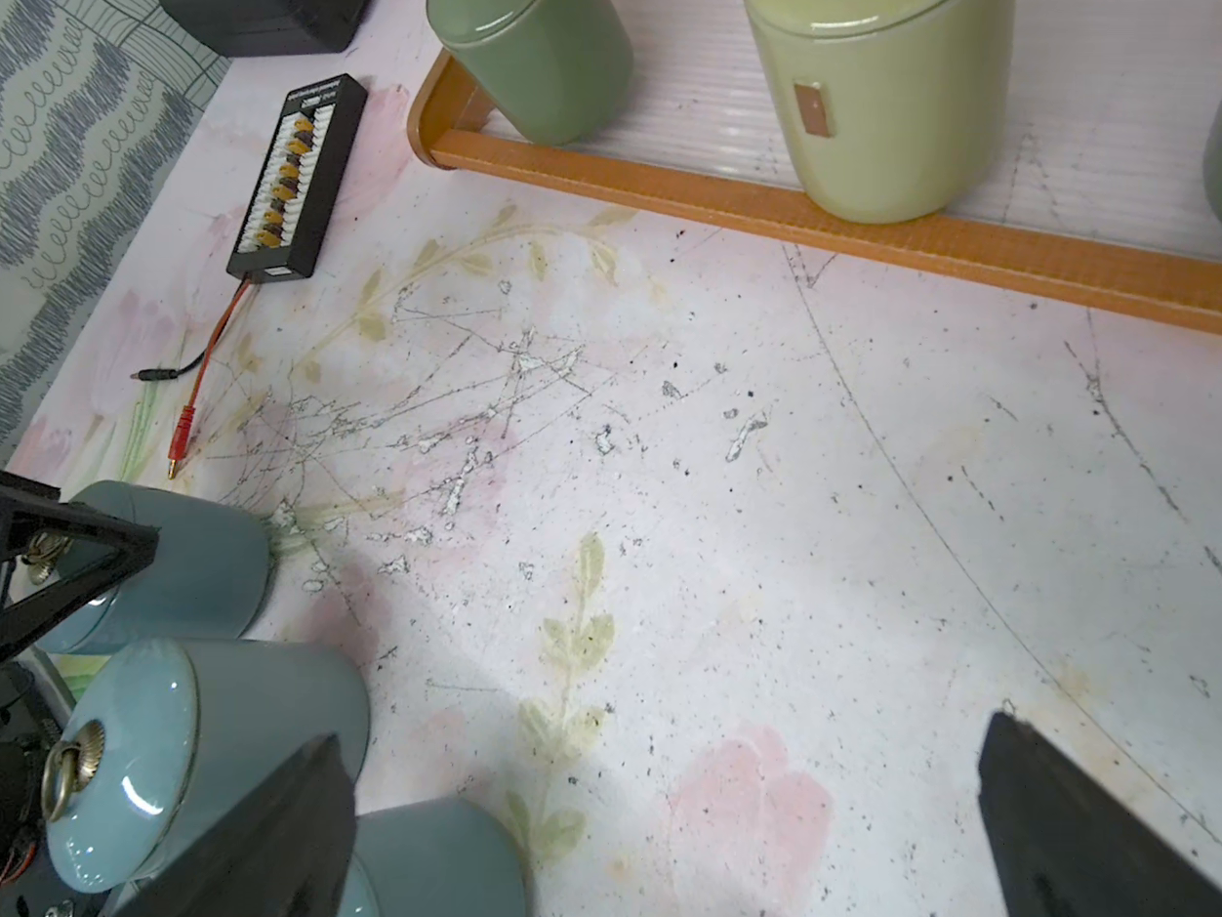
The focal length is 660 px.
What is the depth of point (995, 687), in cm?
20.9
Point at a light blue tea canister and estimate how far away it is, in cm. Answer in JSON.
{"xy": [197, 595], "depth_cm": 33.2}
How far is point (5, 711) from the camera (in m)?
0.409
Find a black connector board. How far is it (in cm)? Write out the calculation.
Pixel: (302, 172)
Opposite edges: (265, 282), (337, 76)
Size in the image = √((337 - 265)² + (282 - 76)²) = 218 px
Real size ≈ 14.7 cm
Depth = focal length × real size / size in the image = 660 × 14.7 / 218 = 44.5 cm
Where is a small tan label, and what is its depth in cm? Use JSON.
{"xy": [809, 95], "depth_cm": 20.5}
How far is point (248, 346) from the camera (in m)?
0.444
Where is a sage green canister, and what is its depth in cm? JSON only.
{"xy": [523, 18], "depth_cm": 27.5}
